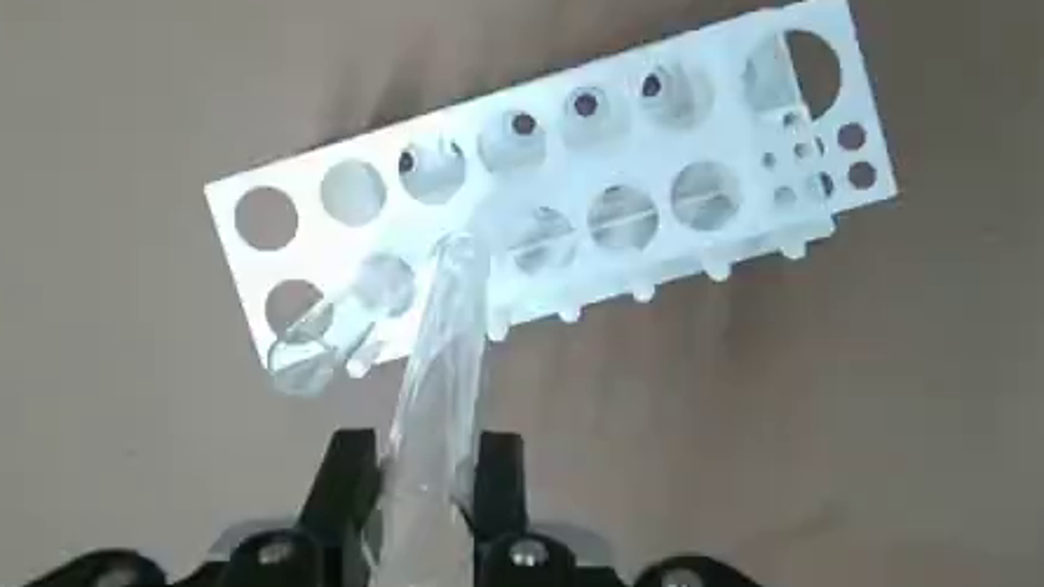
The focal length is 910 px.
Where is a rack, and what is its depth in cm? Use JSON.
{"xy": [543, 196], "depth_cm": 30.3}
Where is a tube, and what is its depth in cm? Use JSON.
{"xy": [435, 395], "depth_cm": 16.0}
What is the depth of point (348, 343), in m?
0.299
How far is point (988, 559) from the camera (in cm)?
40.4
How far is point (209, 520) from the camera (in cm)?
43.5
